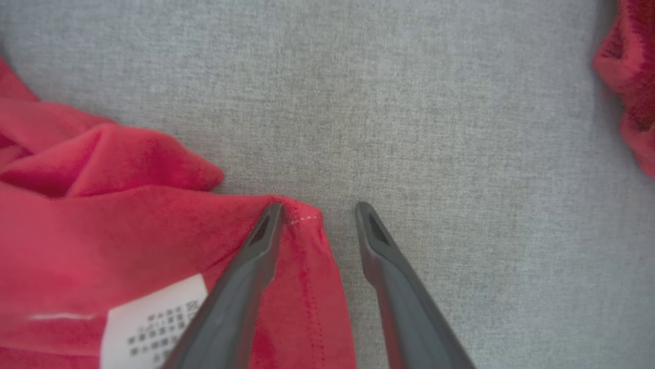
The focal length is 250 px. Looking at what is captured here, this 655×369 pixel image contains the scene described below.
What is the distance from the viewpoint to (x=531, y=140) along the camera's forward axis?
105mm

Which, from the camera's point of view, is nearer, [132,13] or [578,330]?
[132,13]

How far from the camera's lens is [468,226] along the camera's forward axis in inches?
4.22

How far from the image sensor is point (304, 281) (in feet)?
0.337

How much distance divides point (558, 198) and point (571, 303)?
0.176 feet

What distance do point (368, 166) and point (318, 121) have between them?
2.7 cm

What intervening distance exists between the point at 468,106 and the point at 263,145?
3.41 inches

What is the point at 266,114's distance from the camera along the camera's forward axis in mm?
98

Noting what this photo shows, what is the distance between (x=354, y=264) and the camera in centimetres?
10.6

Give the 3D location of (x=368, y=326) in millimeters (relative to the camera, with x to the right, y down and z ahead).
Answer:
(18, 56, 111)

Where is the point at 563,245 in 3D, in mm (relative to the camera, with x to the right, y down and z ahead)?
(110, 21, 111)

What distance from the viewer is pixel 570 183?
108mm

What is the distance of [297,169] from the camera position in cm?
10.1

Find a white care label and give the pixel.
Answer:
(153,318)

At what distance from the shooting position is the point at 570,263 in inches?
4.42

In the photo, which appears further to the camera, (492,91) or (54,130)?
(492,91)

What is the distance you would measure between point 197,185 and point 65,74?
72 millimetres
